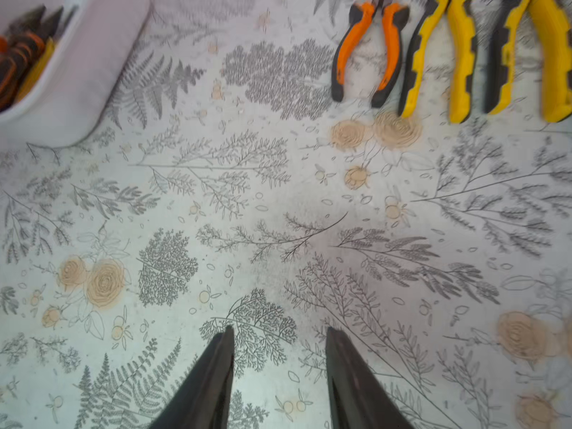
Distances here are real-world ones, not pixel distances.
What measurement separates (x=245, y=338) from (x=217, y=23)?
313 millimetres

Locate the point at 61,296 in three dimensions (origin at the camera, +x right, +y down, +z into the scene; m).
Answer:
(-0.209, 0.071, 0.215)

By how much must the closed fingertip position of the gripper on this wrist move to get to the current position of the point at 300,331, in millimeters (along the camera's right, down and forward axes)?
(14, 31, 84)

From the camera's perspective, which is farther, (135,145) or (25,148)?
(25,148)

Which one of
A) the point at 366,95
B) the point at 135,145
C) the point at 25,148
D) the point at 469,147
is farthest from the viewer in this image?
the point at 25,148

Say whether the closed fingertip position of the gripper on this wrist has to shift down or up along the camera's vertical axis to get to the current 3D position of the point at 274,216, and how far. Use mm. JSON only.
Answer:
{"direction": "up", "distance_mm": 48}

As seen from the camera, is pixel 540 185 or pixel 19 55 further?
pixel 19 55

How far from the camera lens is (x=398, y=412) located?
0.203 feet

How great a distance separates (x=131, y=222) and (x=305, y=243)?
167 mm

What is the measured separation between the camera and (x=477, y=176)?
19.1 cm

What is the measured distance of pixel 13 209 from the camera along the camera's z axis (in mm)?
250

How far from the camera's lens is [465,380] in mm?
160

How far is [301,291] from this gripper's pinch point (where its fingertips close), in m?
0.09

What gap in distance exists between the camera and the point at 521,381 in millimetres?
156

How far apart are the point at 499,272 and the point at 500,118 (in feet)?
0.38

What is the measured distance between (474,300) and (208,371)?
0.590 feet

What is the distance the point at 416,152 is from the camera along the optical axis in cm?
20.3

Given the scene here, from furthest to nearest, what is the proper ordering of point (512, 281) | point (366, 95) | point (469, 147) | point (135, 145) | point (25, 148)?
1. point (25, 148)
2. point (135, 145)
3. point (366, 95)
4. point (469, 147)
5. point (512, 281)

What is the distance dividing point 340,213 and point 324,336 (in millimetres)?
88

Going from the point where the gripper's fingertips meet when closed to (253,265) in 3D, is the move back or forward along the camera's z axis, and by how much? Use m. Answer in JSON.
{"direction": "forward", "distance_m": 0.101}

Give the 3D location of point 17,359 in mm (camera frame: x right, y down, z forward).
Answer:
(-239, 121, 206)

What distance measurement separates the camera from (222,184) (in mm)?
221

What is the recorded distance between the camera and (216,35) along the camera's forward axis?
27.0 centimetres

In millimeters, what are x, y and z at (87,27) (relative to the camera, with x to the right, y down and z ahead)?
(-192, -168, 221)

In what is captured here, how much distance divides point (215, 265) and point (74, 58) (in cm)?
23.1

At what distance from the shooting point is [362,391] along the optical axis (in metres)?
0.07

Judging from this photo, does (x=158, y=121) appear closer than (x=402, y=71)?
No
